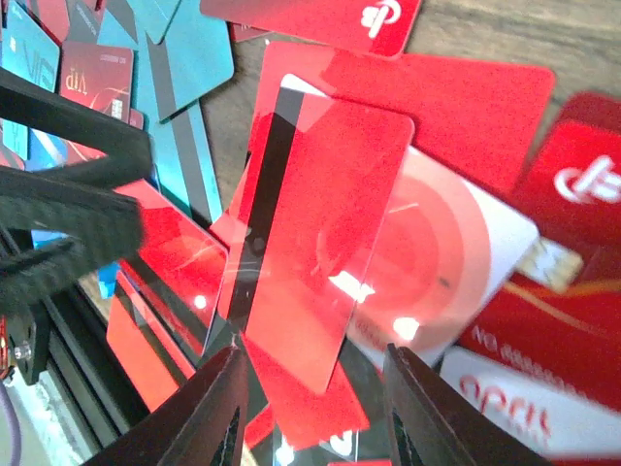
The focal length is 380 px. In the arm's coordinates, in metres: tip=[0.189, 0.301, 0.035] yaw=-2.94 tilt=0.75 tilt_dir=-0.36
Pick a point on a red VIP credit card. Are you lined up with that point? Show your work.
Red VIP credit card: at (95, 72)
Going straight down, the gripper lands at: (354, 348)
Offset right in the picture ≈ -0.154 m
Offset up in the picture ≈ 0.110 m
Picture right, in the arm's axes = (cos(yaw), sin(yaw)) = (cos(-2.94), sin(-2.94)) = (-0.980, -0.200)
Picture up, in the arm's axes = (-sin(yaw), cos(yaw)) = (0.200, -0.980)
Move = offset right × picture right + offset up × picture up = -0.154 × (-0.980, -0.200) + 0.110 × (0.200, -0.980) = (0.173, -0.077) m
Target = tip + move = (0.189, 0.301) + (0.173, -0.077) = (0.362, 0.224) m
Length of the move = √(0.173² + (-0.077)²) = 0.189 m
Lined up (within 0.02 m)? 0.189 ≥ 0.02, so no
